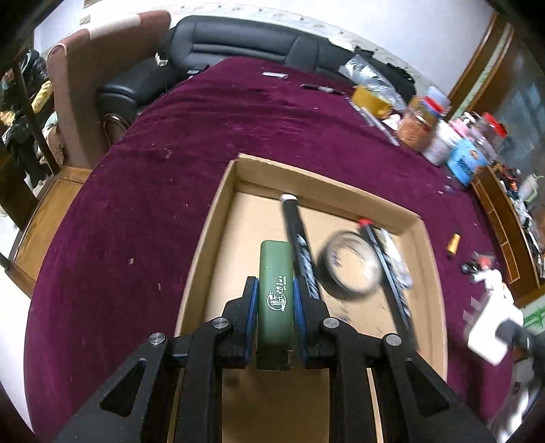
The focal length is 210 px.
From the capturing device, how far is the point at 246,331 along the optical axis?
0.078m

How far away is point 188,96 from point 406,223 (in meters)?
0.329

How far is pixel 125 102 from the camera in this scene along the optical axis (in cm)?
68.9

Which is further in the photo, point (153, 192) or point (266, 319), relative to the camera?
point (153, 192)

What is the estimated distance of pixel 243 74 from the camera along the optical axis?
1.122 feet

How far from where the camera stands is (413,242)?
191 mm

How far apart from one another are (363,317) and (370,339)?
0.089 metres

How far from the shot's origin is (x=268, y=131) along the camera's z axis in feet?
0.813

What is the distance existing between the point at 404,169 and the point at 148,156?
1.292 feet

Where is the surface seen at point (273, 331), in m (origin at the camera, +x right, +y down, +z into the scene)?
(0.000, 0.056, 0.106)

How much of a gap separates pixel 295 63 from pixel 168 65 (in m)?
0.784

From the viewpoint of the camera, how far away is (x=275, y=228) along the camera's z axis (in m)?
0.172

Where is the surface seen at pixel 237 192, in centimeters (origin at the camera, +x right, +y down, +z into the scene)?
(-3.2, -3.4, 18.1)

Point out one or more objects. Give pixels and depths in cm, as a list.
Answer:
- tan cardboard tray [211,239]: 13.0 cm
- dark green case [275,293]: 11.8 cm

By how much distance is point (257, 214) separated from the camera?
6.88 inches

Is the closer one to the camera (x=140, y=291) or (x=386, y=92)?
(x=140, y=291)

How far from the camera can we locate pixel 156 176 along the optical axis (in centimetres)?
16.5
